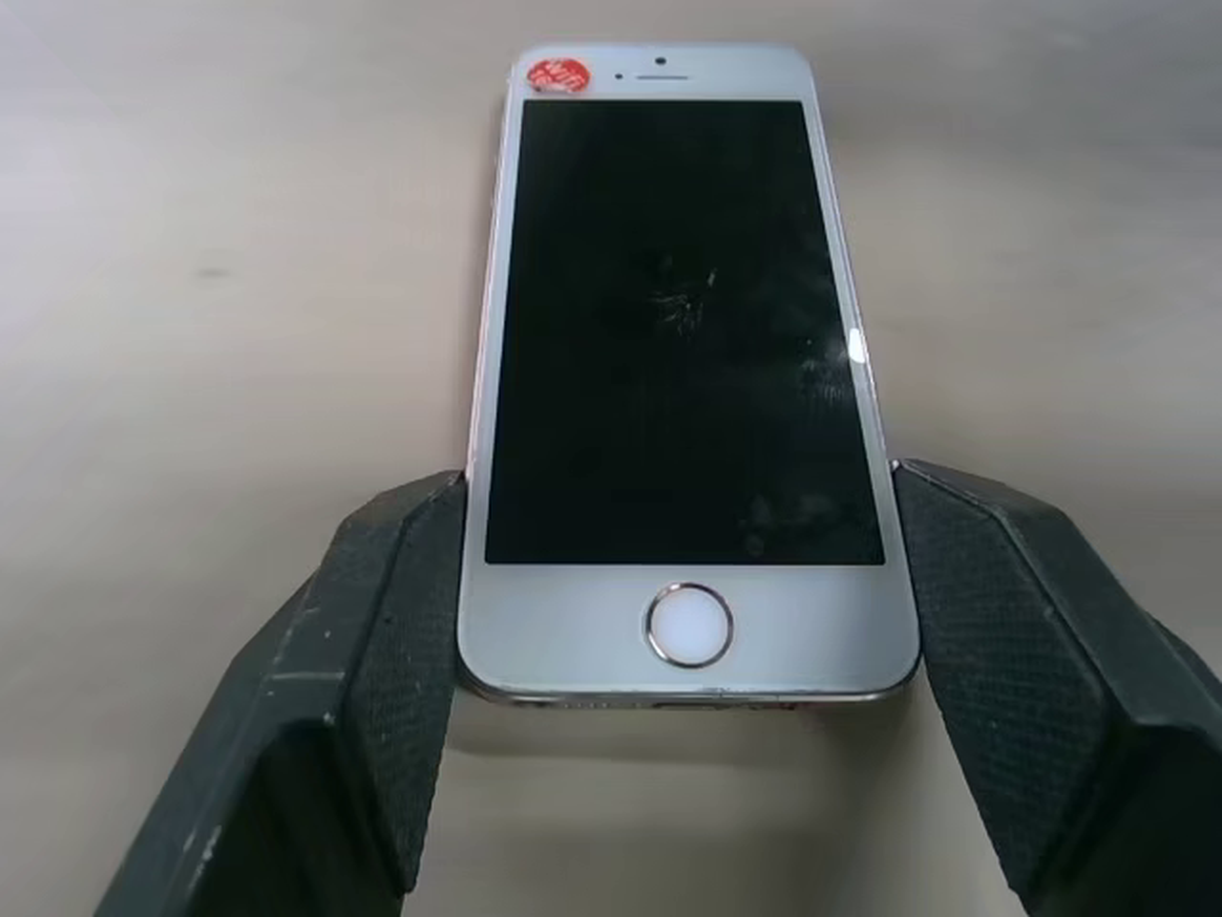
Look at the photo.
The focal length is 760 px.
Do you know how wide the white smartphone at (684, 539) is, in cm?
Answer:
5.6 cm
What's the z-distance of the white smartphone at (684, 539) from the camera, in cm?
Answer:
9.6 cm
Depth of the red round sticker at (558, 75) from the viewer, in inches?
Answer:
5.4 in
